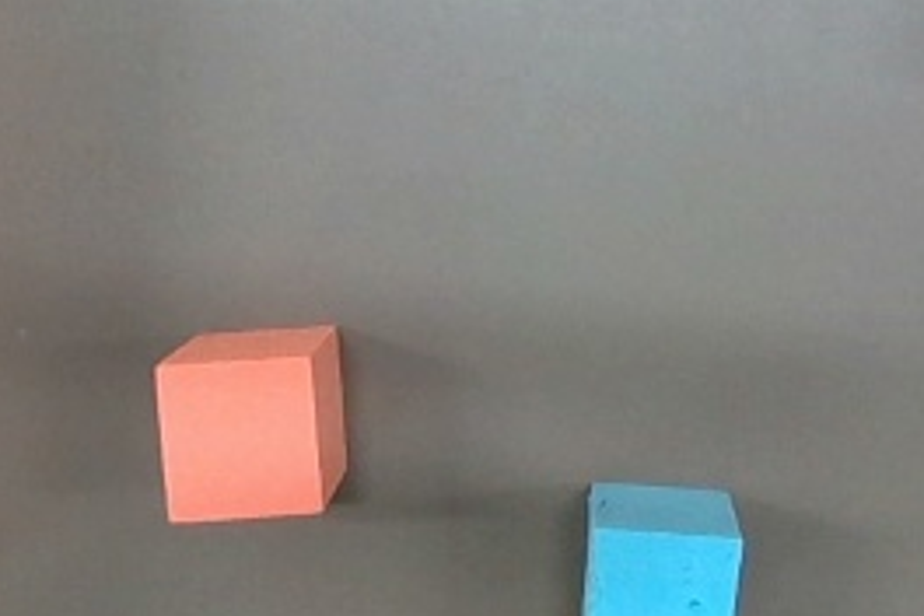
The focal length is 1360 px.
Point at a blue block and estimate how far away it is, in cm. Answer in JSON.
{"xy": [659, 540], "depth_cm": 52.5}
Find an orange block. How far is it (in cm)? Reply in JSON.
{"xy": [250, 400], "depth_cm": 51.5}
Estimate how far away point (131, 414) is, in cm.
57.5
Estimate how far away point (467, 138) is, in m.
0.568
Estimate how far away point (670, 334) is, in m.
0.578
